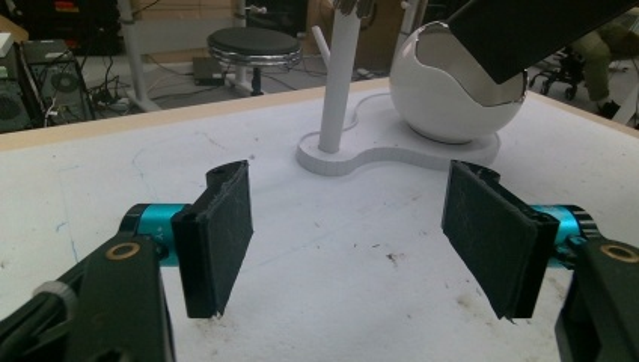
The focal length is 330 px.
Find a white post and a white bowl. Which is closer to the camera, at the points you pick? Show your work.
White post: pixel (347, 21), depth ≈ 23.3 cm
White bowl: pixel (451, 101), depth ≈ 29.2 cm
Depths: 23.3 < 29.2
Answer: white post
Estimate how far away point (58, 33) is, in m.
1.993
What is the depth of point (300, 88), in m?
2.124
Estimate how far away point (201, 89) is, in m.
1.872
